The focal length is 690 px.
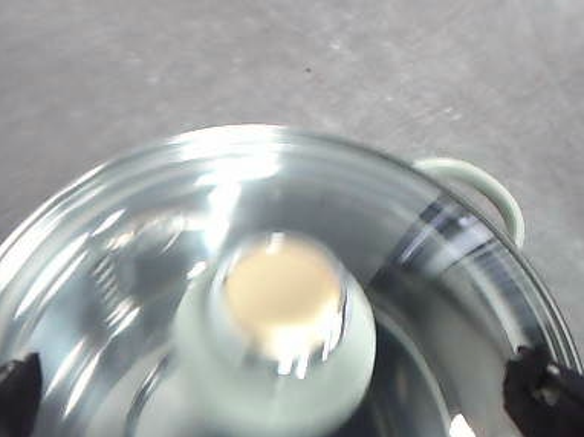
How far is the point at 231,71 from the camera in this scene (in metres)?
0.56

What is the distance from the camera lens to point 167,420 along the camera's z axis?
369 millimetres

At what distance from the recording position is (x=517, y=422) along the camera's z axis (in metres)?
0.13

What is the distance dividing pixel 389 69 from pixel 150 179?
1.040 ft

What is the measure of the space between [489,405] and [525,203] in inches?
9.07

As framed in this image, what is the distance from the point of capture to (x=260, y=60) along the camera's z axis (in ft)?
1.86

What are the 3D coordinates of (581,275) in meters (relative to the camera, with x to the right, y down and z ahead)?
(0.196, 0.039, 0.475)

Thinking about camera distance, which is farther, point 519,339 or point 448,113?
point 448,113

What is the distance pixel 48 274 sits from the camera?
0.935 feet

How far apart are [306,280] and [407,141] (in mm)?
321

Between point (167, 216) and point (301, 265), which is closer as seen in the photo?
point (301, 265)

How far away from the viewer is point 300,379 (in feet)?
0.74

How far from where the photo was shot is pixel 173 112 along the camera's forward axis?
523 mm

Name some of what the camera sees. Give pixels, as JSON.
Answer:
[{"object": "round glass lid", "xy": [129, 248]}]

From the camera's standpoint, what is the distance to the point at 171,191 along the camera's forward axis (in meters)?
0.32

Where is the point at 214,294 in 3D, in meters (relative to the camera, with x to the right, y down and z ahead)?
(-0.026, 0.025, 0.229)

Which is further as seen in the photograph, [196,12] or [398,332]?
[196,12]

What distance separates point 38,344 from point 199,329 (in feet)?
0.29
